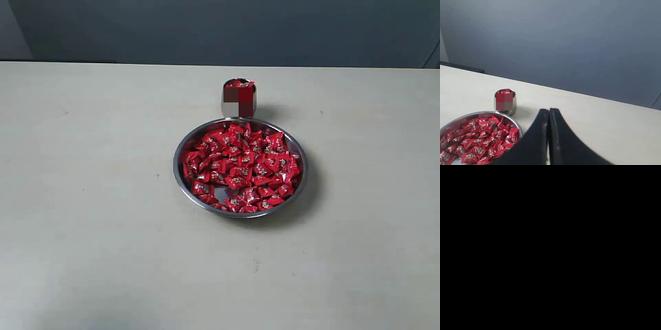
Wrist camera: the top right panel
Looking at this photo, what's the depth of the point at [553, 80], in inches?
41 in from the camera.
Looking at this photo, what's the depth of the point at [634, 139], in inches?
21 in from the camera.
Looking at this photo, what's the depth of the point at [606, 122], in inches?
23 in from the camera.
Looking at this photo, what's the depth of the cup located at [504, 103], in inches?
21 in from the camera.
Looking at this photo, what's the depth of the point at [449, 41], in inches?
44 in from the camera.
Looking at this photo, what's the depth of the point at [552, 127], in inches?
4 in from the camera.
